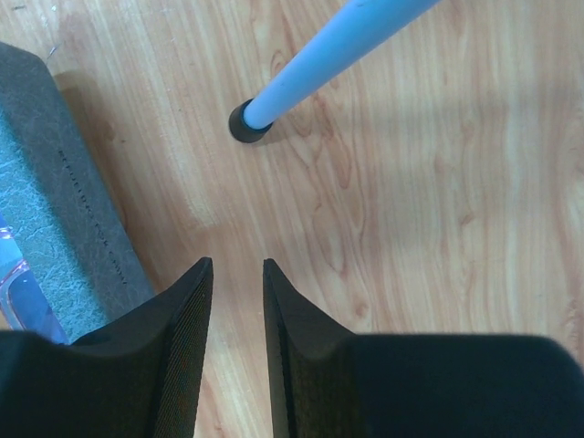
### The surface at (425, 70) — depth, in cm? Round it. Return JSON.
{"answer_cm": 22}

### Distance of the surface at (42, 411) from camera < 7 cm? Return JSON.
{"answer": true}

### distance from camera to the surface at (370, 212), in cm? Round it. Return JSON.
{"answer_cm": 24}

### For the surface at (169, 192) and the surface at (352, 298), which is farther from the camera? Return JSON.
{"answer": "surface at (352, 298)"}

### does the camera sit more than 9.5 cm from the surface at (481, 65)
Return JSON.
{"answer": true}

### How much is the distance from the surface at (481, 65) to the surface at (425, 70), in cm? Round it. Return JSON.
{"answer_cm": 3}

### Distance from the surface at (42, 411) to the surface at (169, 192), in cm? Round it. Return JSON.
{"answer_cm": 19}

